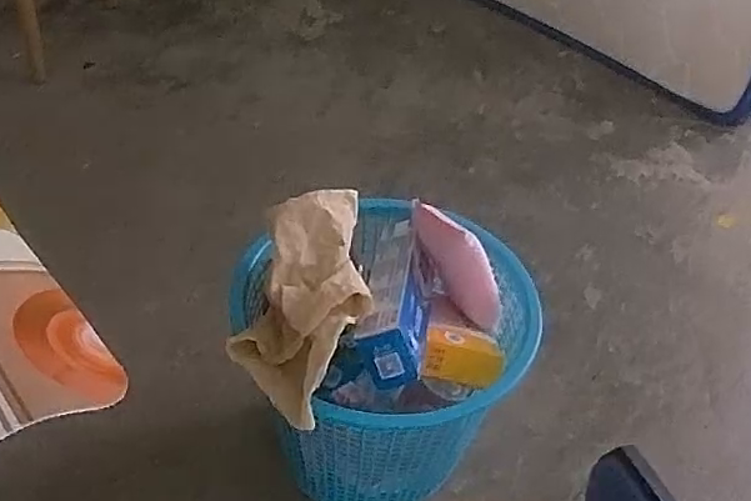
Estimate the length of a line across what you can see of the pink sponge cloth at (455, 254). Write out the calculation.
True size ≈ 11.5 cm
Endpoints: (429, 205), (496, 328)
Size in the image = √((496 − 429)² + (328 − 205)²) = 140 px
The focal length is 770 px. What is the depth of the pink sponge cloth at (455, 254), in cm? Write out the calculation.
Depth = focal length × true size / size in the image = 770 × 11.5 / 140 = 63.2 cm
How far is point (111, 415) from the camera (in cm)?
80.4
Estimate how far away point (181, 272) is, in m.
0.959
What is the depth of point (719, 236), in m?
0.976
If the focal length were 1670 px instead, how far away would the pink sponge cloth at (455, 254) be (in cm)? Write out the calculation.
Depth = focal length × true size / size in the image = 1670 × 11.5 / 140 = 137.2 cm
